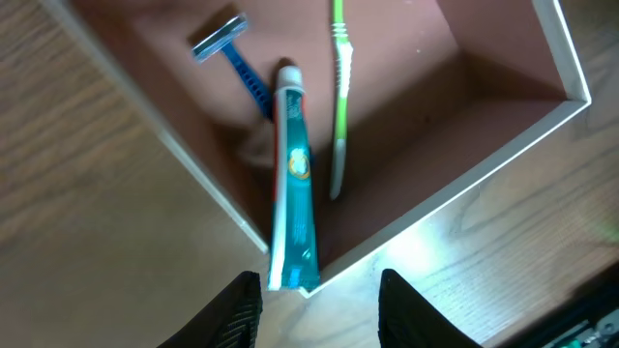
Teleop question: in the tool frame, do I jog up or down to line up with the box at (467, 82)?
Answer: In the gripper frame, pointing straight at the box at (467, 82) requires the gripper to move up.
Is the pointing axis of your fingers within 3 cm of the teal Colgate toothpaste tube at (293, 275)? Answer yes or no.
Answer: no
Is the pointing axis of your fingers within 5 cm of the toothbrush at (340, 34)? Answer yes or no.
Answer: no
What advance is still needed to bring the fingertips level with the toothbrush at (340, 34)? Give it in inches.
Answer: 6.8 in or so.
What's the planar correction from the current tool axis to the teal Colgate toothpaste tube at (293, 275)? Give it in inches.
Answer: It's 0.3 in left and 2.0 in down in the gripper's frame.
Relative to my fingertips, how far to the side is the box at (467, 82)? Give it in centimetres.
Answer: 12.4 cm right, approximately.
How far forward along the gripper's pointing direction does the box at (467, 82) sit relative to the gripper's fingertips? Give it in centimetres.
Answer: Close to 18.4 cm.
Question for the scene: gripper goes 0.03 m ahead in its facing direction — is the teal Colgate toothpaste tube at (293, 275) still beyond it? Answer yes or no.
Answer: yes
